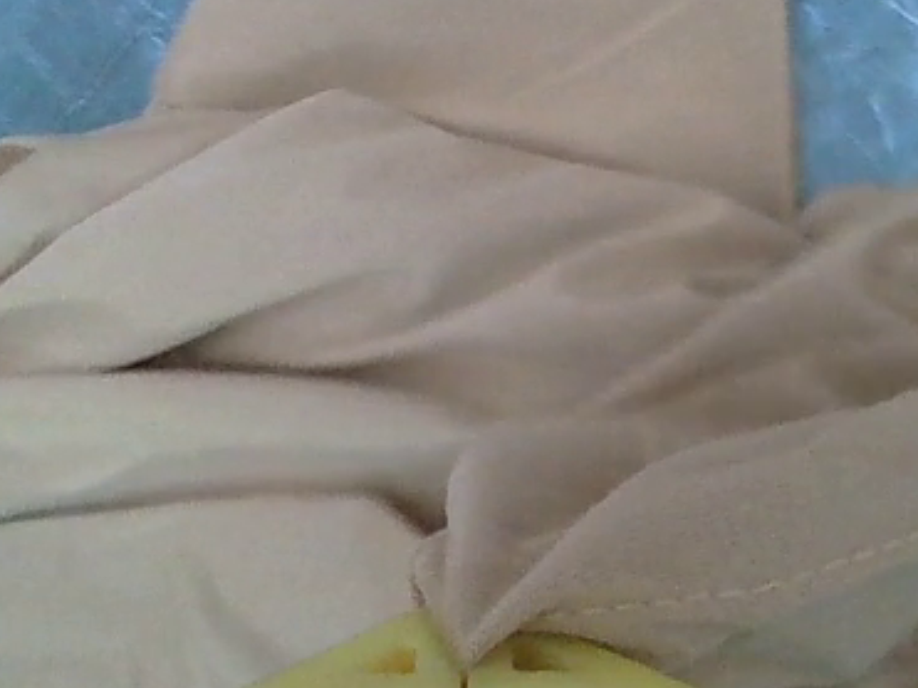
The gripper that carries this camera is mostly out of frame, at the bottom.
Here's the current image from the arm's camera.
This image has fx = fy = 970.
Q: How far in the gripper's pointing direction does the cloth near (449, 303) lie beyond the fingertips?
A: About 9.6 cm
